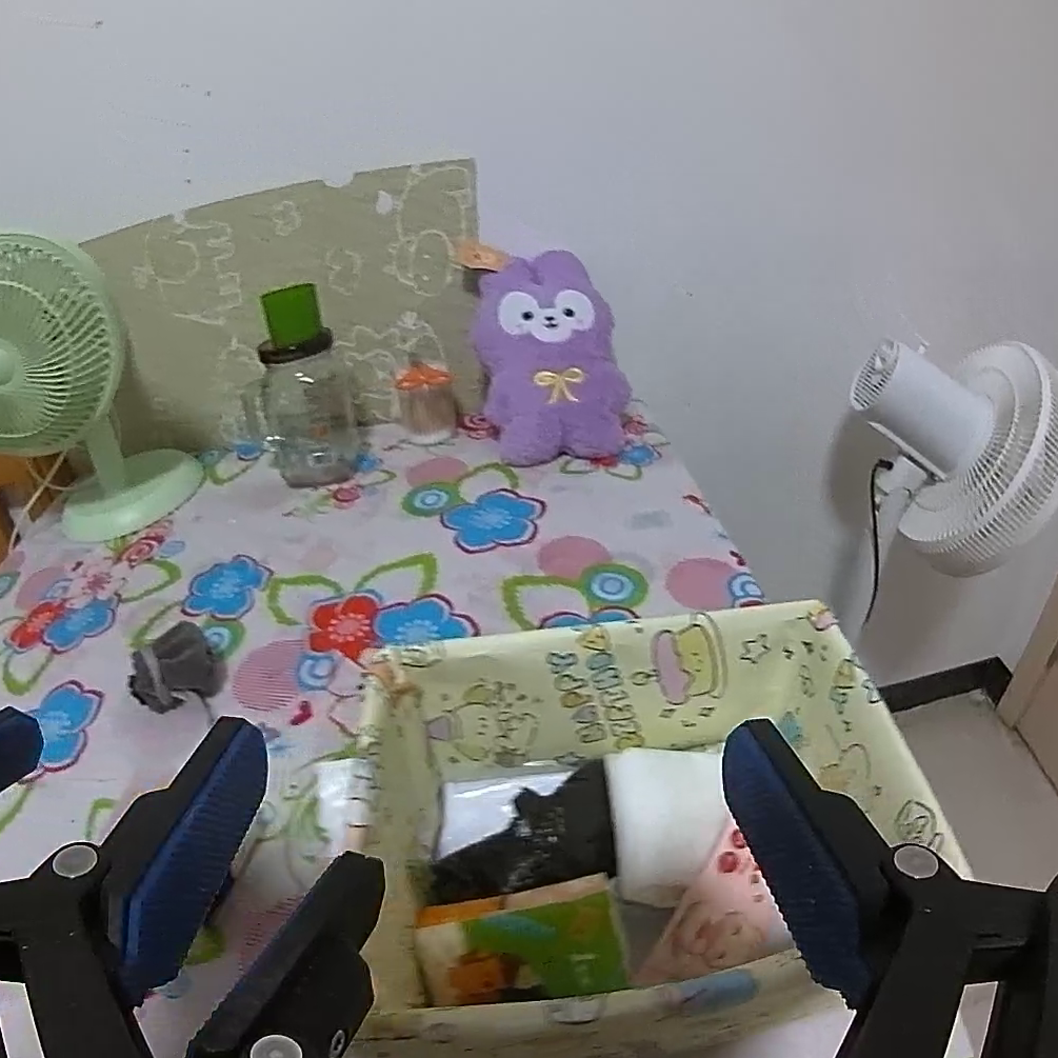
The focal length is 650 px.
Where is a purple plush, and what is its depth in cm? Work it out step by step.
Pixel: (552, 363)
Endpoints: (483, 371), (613, 350)
Size in the image = sqrt((613 - 483)**2 + (371 - 350)**2) = 132 px
Real size ~ 12.5 cm
Distance from the camera = focal length * real size / size in the image = 650 * 12.5 / 132 = 61.6 cm
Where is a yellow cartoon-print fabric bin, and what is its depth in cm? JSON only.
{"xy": [636, 684], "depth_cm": 26.8}
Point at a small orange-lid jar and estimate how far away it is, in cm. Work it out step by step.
Pixel: (425, 405)
Endpoints: (418, 360), (434, 438)
Size in the image = sqrt((434 - 418)**2 + (438 - 360)**2) = 80 px
Real size ~ 8.0 cm
Distance from the camera = focal length * real size / size in the image = 650 * 8.0 / 80 = 65.0 cm
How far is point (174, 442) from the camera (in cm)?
71.4
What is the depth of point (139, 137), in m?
0.510
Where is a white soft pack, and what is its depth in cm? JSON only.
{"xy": [667, 816], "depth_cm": 23.9}
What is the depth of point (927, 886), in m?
0.062
